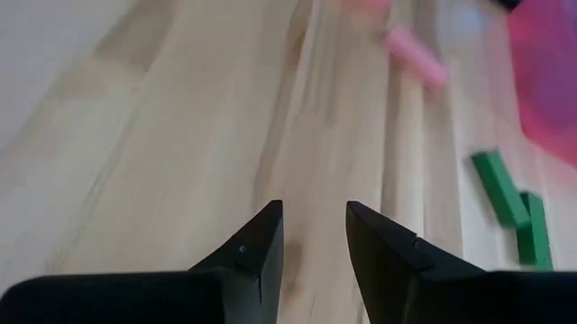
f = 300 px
- From the camera's spot, on which side of the pink block at (406,48) should I tell someone to look for the green block at (511,212), right or left?
= right
- If this photo were mirrored horizontally, which would appear on the left, the pink block at (406,48) or the green block at (511,212)?
= the green block
